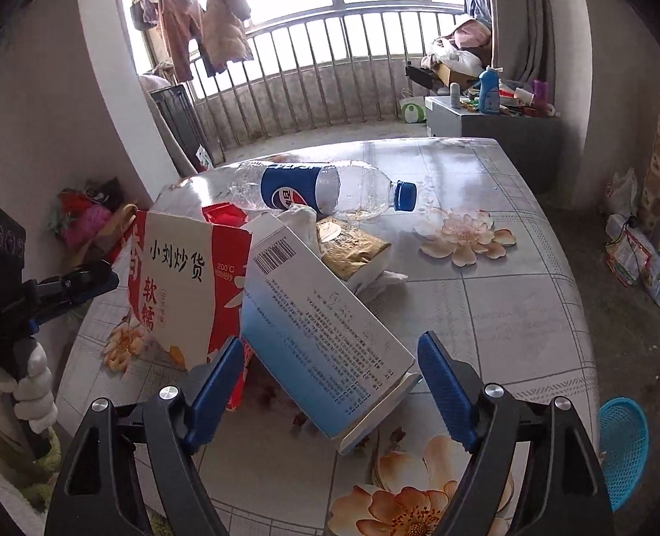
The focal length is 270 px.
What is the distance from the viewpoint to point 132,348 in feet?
0.762

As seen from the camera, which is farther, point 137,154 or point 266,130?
point 266,130

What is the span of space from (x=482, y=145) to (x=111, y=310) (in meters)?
0.654

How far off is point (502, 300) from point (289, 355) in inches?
6.99

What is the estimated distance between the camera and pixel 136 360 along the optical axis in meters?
0.219

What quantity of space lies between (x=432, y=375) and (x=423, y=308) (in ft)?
0.389

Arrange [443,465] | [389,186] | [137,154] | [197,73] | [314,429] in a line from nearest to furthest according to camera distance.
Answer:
[443,465]
[314,429]
[389,186]
[137,154]
[197,73]

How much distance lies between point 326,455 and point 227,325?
106 mm

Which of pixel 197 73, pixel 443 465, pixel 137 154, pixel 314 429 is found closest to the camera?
pixel 443 465

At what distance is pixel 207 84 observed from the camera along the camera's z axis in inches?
72.19

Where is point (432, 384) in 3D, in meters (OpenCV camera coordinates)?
(0.040, 0.046, 0.093)

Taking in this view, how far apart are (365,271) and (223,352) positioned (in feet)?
0.425

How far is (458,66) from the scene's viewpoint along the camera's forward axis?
3.294ft

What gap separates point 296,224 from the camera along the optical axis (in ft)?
0.717

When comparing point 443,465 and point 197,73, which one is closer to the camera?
point 443,465

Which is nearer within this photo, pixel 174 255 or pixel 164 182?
pixel 174 255

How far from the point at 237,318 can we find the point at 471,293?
184 mm

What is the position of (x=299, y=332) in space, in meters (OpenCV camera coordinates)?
(-0.018, 0.038, 0.155)

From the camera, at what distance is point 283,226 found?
0.190 m

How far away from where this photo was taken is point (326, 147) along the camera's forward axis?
1.531 ft

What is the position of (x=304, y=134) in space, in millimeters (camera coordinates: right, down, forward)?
(-217, -1155, 2106)

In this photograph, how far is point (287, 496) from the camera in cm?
12.3

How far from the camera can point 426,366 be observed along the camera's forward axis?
0.100 m
